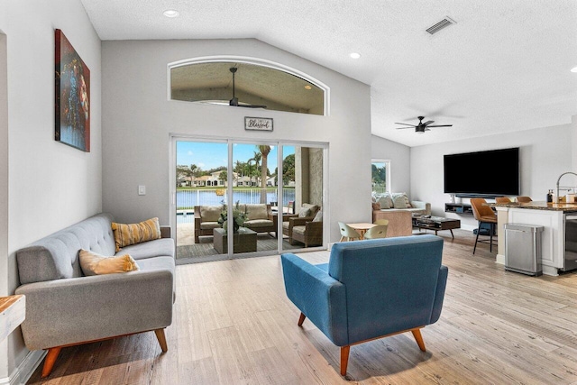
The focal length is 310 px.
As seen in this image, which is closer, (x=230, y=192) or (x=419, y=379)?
(x=419, y=379)

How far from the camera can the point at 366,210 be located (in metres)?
5.97

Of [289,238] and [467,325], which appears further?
[289,238]

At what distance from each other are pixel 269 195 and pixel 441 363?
3.73m

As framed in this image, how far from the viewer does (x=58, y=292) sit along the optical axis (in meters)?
1.90

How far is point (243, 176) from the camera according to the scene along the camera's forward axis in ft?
17.1

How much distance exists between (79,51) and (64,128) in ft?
3.97

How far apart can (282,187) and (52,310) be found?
386 centimetres

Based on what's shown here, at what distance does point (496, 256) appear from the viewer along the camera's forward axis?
5039 mm

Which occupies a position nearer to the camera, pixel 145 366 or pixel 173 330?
pixel 145 366

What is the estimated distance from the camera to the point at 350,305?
1.89 metres

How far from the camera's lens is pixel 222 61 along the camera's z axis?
507 centimetres

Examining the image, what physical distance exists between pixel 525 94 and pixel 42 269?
7.20 metres

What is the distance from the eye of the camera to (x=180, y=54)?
4762 millimetres

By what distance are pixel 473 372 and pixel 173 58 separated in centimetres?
518

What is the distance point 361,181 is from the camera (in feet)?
19.4

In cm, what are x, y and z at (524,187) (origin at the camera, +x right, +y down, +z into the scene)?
(561, -11, 726)

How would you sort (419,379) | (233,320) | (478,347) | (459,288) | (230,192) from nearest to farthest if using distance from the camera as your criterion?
(419,379)
(478,347)
(233,320)
(459,288)
(230,192)

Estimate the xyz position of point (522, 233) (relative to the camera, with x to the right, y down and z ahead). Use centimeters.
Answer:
(314, 54, 410)

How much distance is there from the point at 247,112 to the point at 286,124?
27.9 inches

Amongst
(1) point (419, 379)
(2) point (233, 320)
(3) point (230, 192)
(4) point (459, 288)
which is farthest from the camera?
(3) point (230, 192)

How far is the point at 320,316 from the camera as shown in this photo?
79.0 inches

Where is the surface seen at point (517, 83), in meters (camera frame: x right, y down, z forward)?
(3.86, -1.84, 5.14)
